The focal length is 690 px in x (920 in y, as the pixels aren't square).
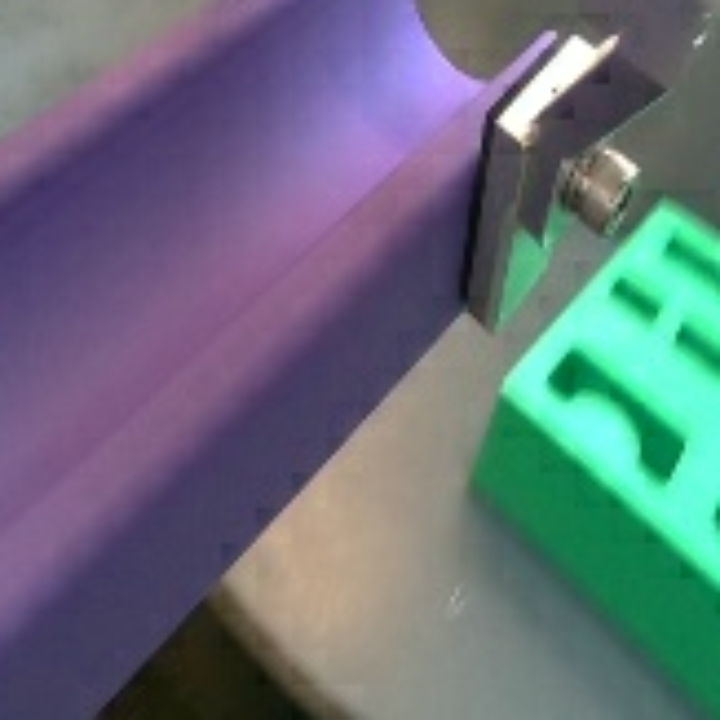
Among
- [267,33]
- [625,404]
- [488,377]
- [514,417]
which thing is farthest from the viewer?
[488,377]

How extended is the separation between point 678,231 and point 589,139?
33.5cm

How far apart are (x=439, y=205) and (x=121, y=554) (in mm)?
89

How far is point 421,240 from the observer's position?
0.16 meters

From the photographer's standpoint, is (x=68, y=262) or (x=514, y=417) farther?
(x=514, y=417)

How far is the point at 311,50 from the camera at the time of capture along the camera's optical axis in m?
0.20

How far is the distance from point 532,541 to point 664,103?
0.30 m

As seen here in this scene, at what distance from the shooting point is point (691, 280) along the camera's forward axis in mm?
415

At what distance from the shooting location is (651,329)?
37.2cm

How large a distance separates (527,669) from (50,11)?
0.37m

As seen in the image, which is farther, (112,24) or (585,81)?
(112,24)

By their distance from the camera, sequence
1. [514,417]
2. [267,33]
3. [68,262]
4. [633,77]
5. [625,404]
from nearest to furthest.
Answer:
[633,77] < [68,262] < [267,33] < [514,417] < [625,404]

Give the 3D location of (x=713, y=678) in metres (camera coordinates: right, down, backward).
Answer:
(0.145, 0.098, -0.291)

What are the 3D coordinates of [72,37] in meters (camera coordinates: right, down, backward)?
(-0.172, -0.145, -0.399)

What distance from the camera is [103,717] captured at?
0.23 m

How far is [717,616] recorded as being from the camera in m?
0.28

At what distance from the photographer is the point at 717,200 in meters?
0.49

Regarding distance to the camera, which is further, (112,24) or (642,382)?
(112,24)

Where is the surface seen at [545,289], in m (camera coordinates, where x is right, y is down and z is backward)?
(0.125, -0.036, -0.467)

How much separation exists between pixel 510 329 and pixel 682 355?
0.330ft

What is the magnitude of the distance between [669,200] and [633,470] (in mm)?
269

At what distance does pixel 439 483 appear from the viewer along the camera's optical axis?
0.34 metres

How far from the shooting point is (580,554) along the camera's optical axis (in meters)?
0.32
